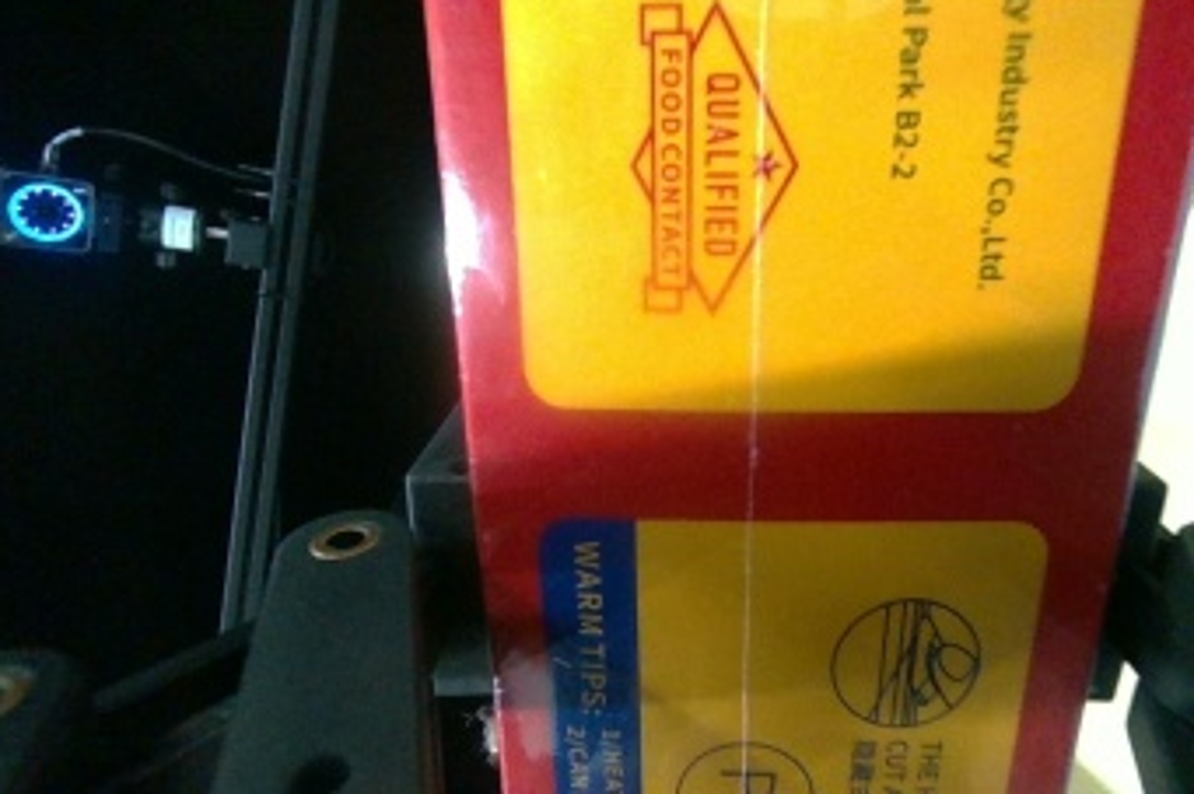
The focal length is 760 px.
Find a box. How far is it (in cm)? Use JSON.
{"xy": [807, 376], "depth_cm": 6.4}
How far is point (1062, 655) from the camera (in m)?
0.072
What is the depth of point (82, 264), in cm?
74.3
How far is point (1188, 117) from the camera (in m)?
0.056
